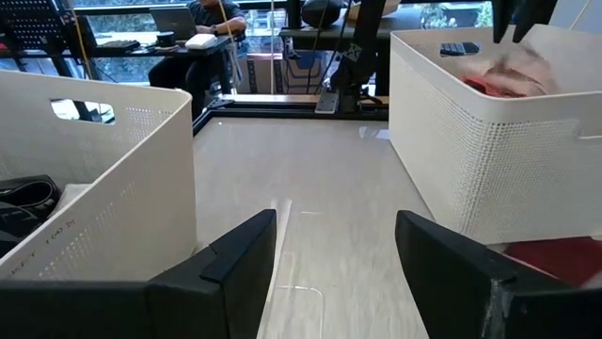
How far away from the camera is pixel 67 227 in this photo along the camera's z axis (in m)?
0.186

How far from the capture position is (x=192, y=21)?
2.296m

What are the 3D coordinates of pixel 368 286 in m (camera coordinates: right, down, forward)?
(0.081, 0.142, 0.381)

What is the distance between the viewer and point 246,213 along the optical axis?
1.669ft

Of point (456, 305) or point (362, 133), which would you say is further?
point (362, 133)

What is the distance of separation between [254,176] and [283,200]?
10.0 centimetres

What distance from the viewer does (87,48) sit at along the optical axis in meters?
2.224

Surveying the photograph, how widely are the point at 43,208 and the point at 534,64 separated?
73.3 cm

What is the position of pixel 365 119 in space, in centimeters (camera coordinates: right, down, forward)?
(16.1, -14.2, 79.6)

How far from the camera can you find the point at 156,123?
1.179 feet

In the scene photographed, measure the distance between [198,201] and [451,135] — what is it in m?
0.417

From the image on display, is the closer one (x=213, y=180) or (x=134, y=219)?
(x=134, y=219)

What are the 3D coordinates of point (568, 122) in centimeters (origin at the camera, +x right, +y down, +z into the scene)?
(24.1, -4.6, 27.4)

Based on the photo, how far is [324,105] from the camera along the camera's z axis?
833 millimetres

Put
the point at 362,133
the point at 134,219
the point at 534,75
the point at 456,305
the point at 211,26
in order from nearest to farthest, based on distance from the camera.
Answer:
1. the point at 456,305
2. the point at 134,219
3. the point at 534,75
4. the point at 362,133
5. the point at 211,26

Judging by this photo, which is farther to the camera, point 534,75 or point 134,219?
point 534,75

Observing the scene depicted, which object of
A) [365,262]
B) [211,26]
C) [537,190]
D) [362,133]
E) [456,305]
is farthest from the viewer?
[211,26]

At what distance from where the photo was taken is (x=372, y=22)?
2.085ft

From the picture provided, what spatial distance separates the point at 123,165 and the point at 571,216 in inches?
18.73

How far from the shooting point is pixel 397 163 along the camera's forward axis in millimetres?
615

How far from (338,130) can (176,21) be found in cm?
215.6

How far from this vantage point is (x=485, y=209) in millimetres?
337

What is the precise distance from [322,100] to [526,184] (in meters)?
0.613
